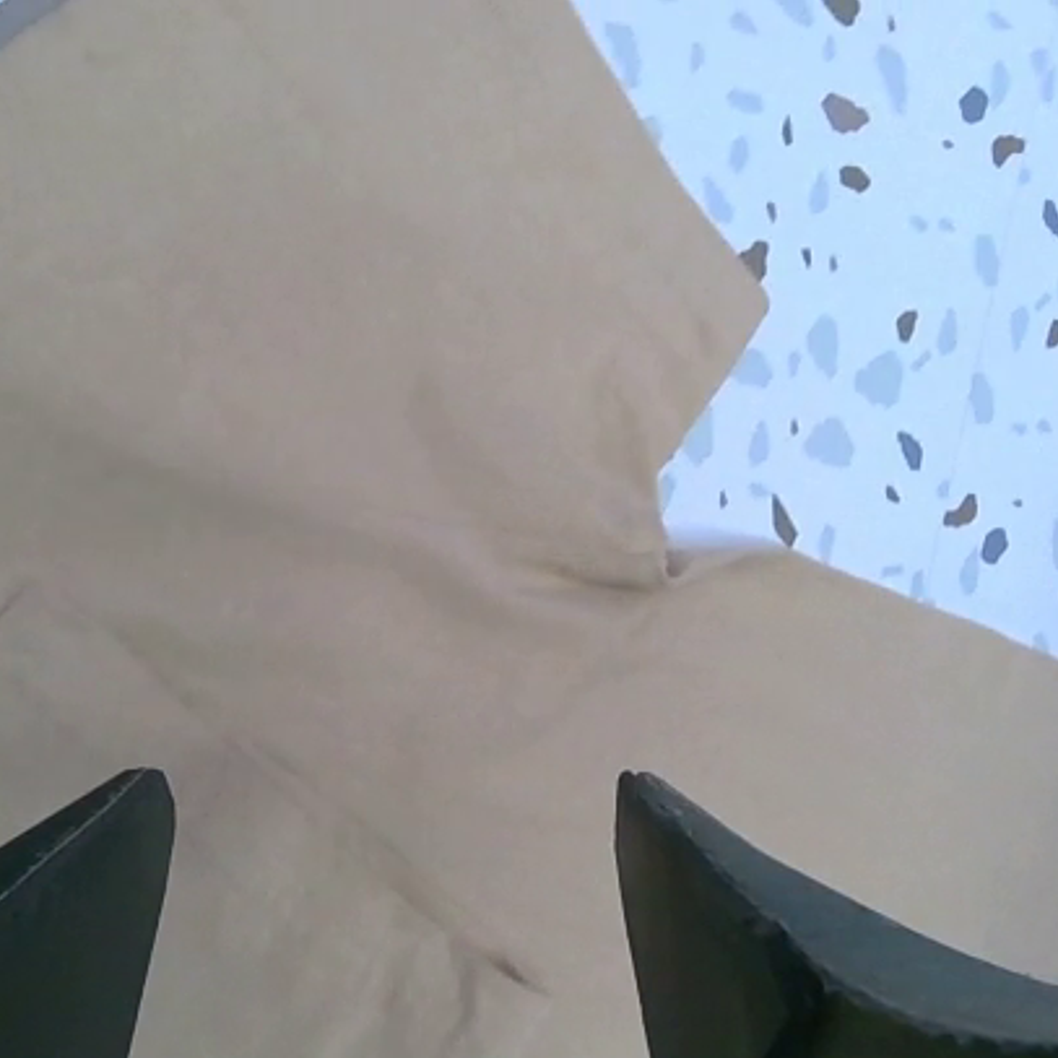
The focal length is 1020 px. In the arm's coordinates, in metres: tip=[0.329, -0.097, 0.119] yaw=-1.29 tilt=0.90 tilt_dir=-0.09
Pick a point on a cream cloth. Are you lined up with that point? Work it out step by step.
Cream cloth: pixel (287, 334)
Spot straight below the gripper: (217, 716)
Error right in the picture ≈ 0.017 m
Error up in the picture ≈ 0.094 m
Picture right, in the arm's axes = (cos(yaw), sin(yaw)) = (cos(-1.29), sin(-1.29)) = (0.277, -0.961)
Picture up, in the arm's axes = (-sin(yaw), cos(yaw)) = (0.961, 0.277)
Move = error right · picture right + error up · picture up = 0.017 · (0.277, -0.961) + 0.094 · (0.961, 0.277) = (0.095, 0.010) m
Target = tip + move = (0.329, -0.097) + (0.095, 0.010) = (0.424, -0.087) m
Length of the move = √(0.095² + 0.010²) = 0.096 m
Lined up (within 0.02 m)? 0.096 ≥ 0.02, so no
